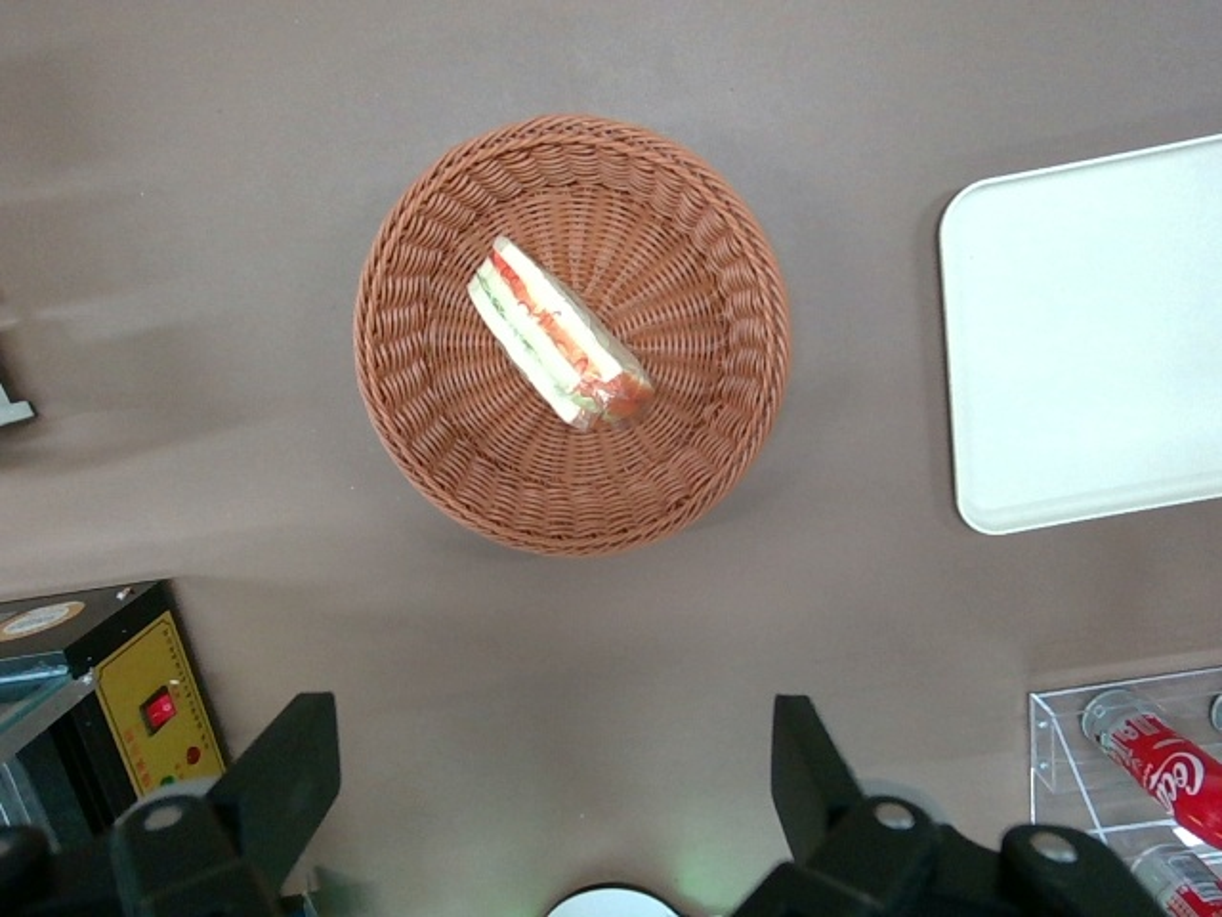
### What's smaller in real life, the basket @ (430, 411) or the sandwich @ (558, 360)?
sandwich

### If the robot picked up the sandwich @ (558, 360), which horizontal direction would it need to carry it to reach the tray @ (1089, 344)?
right

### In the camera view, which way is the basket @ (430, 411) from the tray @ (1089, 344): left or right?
left

